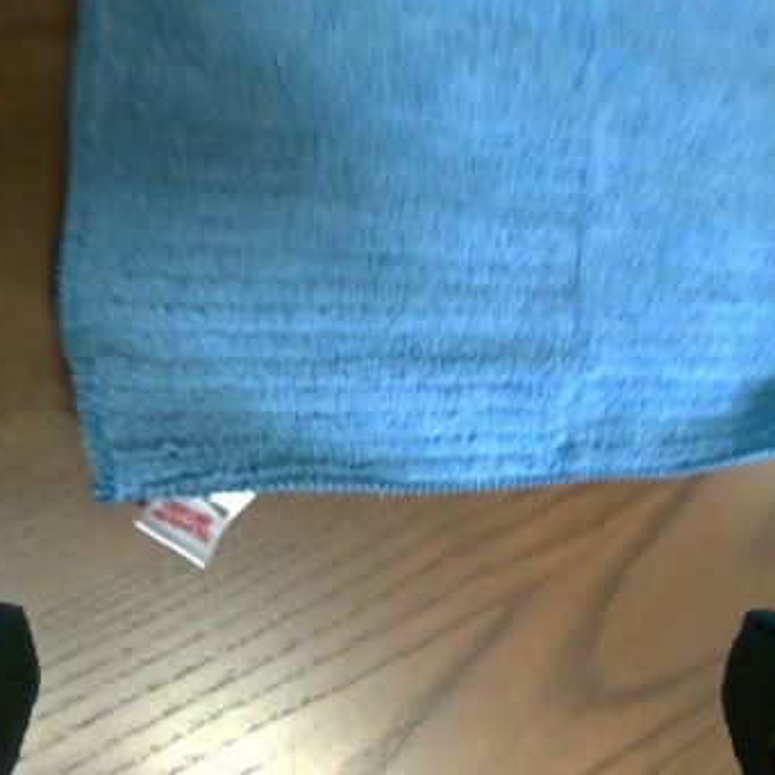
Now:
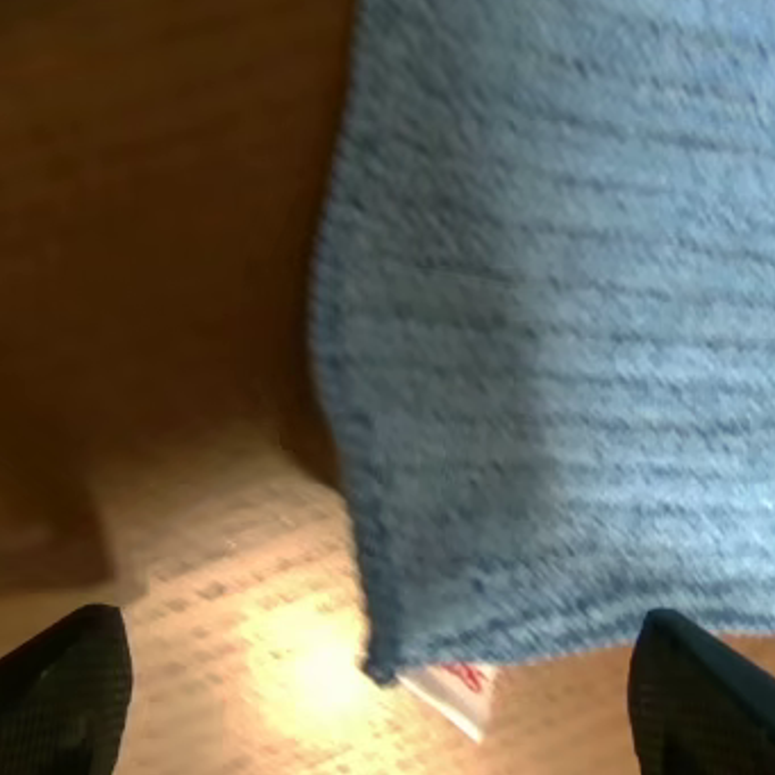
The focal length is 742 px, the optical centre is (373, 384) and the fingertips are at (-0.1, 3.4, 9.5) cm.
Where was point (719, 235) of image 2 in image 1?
[311, 243]
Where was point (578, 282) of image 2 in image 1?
[227, 278]
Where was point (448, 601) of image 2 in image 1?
[150, 460]
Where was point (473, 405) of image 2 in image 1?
[171, 353]
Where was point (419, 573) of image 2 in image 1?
[128, 444]
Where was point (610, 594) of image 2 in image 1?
[275, 463]
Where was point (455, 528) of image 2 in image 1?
[158, 423]
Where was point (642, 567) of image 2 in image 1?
[302, 450]
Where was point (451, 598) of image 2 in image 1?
[152, 459]
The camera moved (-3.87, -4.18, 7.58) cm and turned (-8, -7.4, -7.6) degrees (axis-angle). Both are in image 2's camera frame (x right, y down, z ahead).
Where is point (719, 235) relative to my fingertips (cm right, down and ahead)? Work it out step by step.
Match in image 1: (311, 243)
Lens distortion: small
Without the rotation = (311, 243) rotated by (8, 7.4, 7.6) degrees = (433, 131)
Shift in x = 433 - 719 = -286 px
Pixels from centre = 433 - 373 = 60 px
Depth = (focal length · move right - pixels from centre · move ahead) / shift = (742 · (-3.87) - 60 · 7.58) / (-286) = (-2871.54 - 454.8) / (-286) = -3326.34 / (-286) = 11.6 cm
Right of the camera = (x - centre x) · depth / focal length = (719 - 373) · 11.6 / 742 = 5.4 cm
Down from the camera = (y - centre y) · depth / focal length = (235 - 384) · 11.6 / 742 = -2.3 cm
Offset = (right, down, depth) - fingertips = (5.4, -2.3, 11.6) - (-0.1, 3.4, 9.5) = (5.5, -5.7, 2.1) cm
Between the fingers? no
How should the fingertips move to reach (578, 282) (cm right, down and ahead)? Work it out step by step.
Match in image 1: (227, 278)
Lens distortion: small
Without the rotation = (227, 278) rotated by (8, 7.4, 7.6) degrees = (344, 160)
Shift in x = 344 - 578 = -234 px
Pixels from centre = 344 - 373 = -29 px
Depth = (focal length · move right - pixels from centre · move ahead) / shift = (742 · (-3.87) - (-29) · 7.58) / (-234) = (-2871.54 - (-219.82)) / (-234) = -2651.72 / (-234) = 11.3 cm
Right of the camera = (x - centre x) · depth / focal length = (578 - 373) · 11.3 / 742 = 3.1 cm
Down from the camera = (y - centre y) · depth / focal length = (282 - 384) · 11.3 / 742 = -1.6 cm
Offset = (right, down, depth) - fingertips = (3.1, -1.6, 11.3) - (-0.1, 3.4, 9.5) = (3.2, -5.0, 1.8) cm
Between the fingers? no
